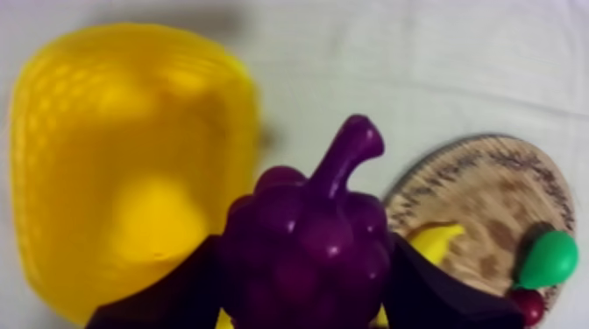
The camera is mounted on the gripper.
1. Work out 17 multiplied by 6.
102
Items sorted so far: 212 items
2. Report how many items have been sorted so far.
212 items
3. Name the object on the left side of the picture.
It is a yellow plastic basket.
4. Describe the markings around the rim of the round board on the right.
The rim has a band of dark, irregular markings on a light brown surface.
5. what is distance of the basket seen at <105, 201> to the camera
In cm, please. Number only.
30.5
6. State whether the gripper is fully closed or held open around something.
The gripper is held partly open around a purple toy bunch of grapes.
